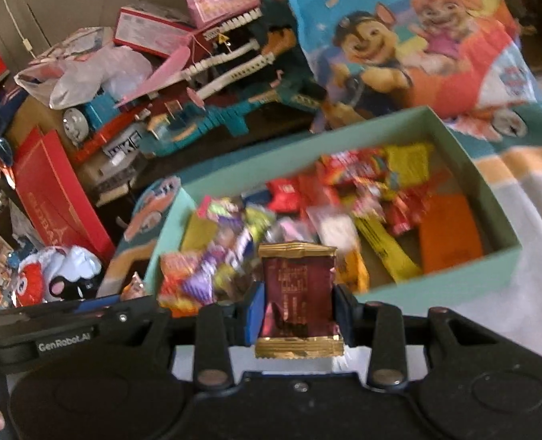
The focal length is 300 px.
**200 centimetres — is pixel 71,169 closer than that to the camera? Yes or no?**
yes

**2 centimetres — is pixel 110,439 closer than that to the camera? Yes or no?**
no

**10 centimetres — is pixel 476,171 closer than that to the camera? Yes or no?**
no

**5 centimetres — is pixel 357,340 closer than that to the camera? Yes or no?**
no

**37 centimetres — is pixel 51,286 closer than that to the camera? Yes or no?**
no

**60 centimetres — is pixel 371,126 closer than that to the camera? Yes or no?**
yes

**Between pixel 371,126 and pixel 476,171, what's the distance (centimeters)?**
15.8 centimetres

